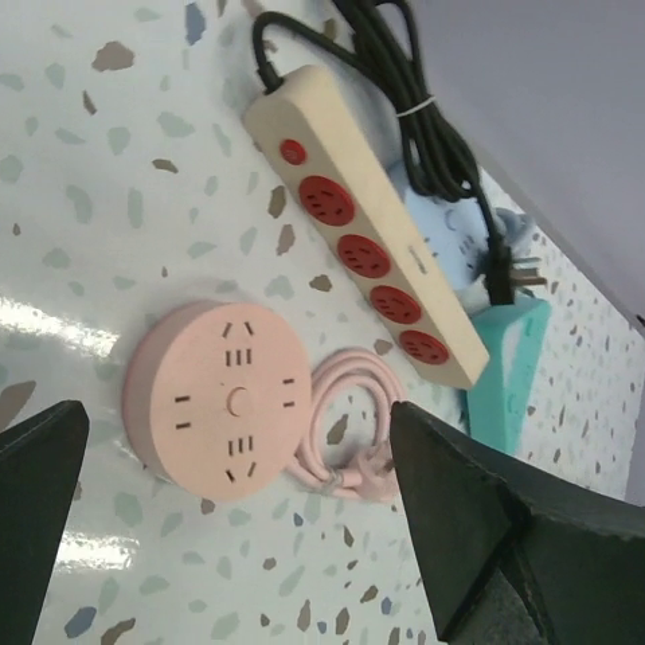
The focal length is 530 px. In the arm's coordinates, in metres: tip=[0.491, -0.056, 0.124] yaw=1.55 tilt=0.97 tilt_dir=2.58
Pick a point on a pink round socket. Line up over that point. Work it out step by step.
Pink round socket: pixel (217, 393)
Going straight down, the gripper lands at: (86, 367)
Offset right in the image ~ 0.053 m
Offset up in the image ~ -0.014 m
Image right, in the arm's axes = (cos(yaw), sin(yaw)) = (cos(1.55), sin(1.55)) = (0.021, 1.000)
Image up, in the arm's axes = (-sin(yaw), cos(yaw)) = (-1.000, 0.021)
Move = offset right * image right + offset up * image up = 0.053 * (0.021, 1.000) + (-0.014) * (-1.000, 0.021) = (0.015, 0.053) m
Target = tip + move = (0.491, -0.056) + (0.015, 0.053) = (0.506, -0.003) m
Distance to move = sqrt(0.015**2 + 0.053**2) = 0.055 m
Lined up to begin with (within 0.02 m)? 0.055 >= 0.02, so no
